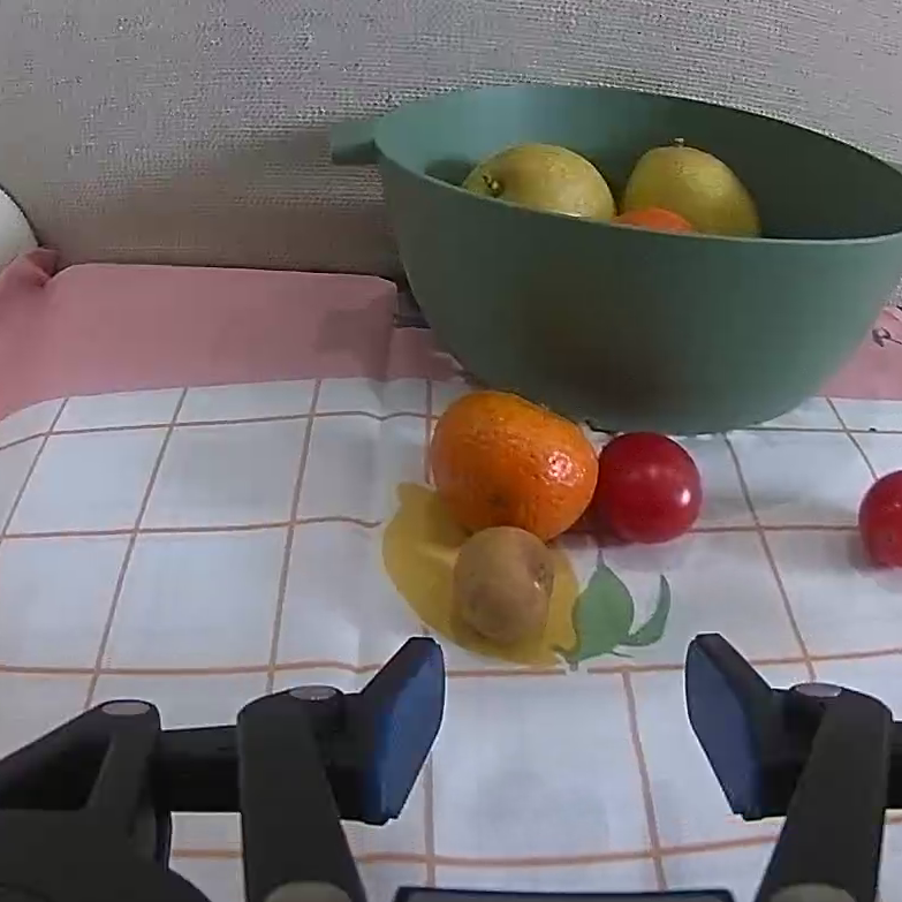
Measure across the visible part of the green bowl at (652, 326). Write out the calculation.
Physical size ≈ 15.3 cm
Edge pixels: (389, 220), (883, 305)
Size in the image = √((883 − 389)² + (305 − 220)²) = 501 px
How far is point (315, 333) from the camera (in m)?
0.310
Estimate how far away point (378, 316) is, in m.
0.323
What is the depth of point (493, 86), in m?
0.335
